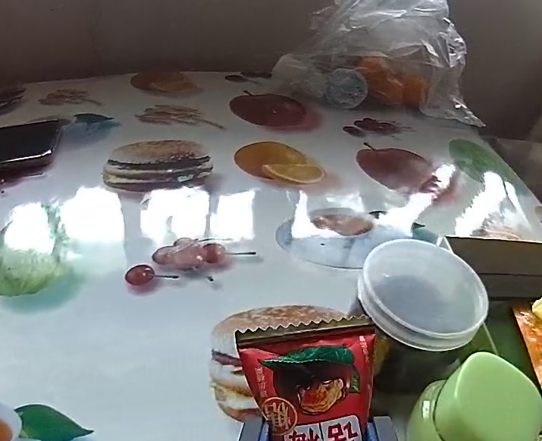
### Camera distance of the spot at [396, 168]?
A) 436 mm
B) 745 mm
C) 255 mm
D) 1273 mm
A

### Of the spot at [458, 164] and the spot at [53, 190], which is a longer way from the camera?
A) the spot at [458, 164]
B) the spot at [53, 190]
A

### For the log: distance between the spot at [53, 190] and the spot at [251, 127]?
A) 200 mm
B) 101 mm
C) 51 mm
A

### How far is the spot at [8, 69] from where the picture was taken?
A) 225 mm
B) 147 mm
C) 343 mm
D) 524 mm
D

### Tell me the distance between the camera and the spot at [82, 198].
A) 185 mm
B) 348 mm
B

